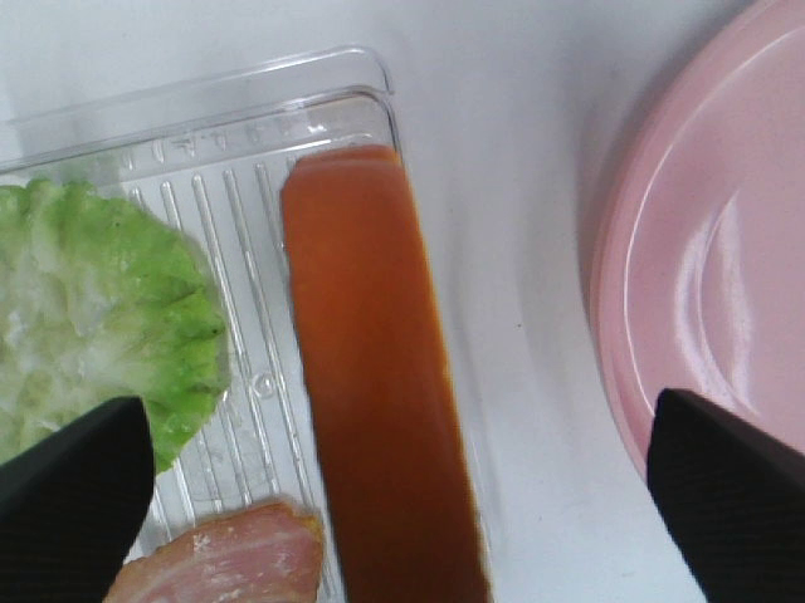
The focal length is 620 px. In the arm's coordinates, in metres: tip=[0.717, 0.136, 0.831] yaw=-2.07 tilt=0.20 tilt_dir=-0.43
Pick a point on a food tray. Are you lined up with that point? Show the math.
Food tray: pixel (203, 151)
Spot straight below the gripper: (399, 436)
Gap right in the image ≈ -0.068 m
Gap up in the image ≈ 0.056 m
Image right, in the arm's axes = (cos(yaw), sin(yaw)) = (cos(-2.07), sin(-2.07)) = (-0.479, -0.878)
Image up, in the arm's axes = (-sin(yaw), cos(yaw)) = (0.878, -0.479)
Move = gap right * image right + gap up * image up = -0.068 * (-0.479, -0.878) + 0.056 * (0.878, -0.479) = (0.082, 0.033) m
New position = tip + move = (0.717, 0.136) + (0.082, 0.033) = (0.799, 0.169) m
Length of the move = sqrt(0.082^2 + 0.033^2) = 0.088 m
Lined up (within 0.02 m)? 0.088 >= 0.02, so no
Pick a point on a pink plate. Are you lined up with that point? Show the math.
Pink plate: pixel (699, 283)
Spot straight below the gripper: (399, 436)
Gap right in the image ≈ 0.099 m
Gap up in the image ≈ 0.017 m
Image right, in the arm's axes = (cos(yaw), sin(yaw)) = (cos(-2.07), sin(-2.07)) = (-0.479, -0.878)
Image up, in the arm's axes = (-sin(yaw), cos(yaw)) = (0.878, -0.479)
Move = gap right * image right + gap up * image up = 0.099 * (-0.479, -0.878) + 0.017 * (0.878, -0.479) = (-0.032, -0.095) m
New position = tip + move = (0.717, 0.136) + (-0.032, -0.095) = (0.685, 0.041) m
Length of the move = sqrt((-0.032)^2 + (-0.095)^2) = 0.100 m
Lined up (within 0.02 m)? 0.100 >= 0.02, so no
